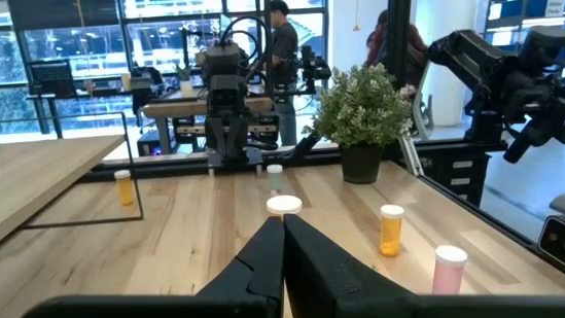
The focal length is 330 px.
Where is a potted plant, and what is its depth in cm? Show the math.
Position in the image: (363, 118)
Edges: (321, 96), (392, 141)
Apparent size = √((392 - 321)² + (141 - 96)²) = 84 px
Physical size ≈ 14.8 cm
Depth = focal length × physical size / apparent size = 330 × 14.8 / 84 = 58.1 cm
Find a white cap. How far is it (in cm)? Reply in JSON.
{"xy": [450, 255], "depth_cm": 31.0}
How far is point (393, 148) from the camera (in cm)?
76.0
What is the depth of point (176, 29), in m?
3.68
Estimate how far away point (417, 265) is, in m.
0.40
